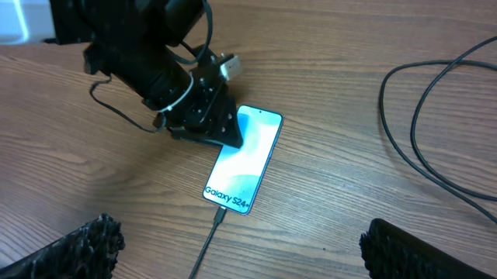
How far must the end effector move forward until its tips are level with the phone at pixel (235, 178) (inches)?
9 in.
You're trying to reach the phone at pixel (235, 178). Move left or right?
Left.
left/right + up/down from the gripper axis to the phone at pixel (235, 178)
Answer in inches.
1 in left, 5 in down.
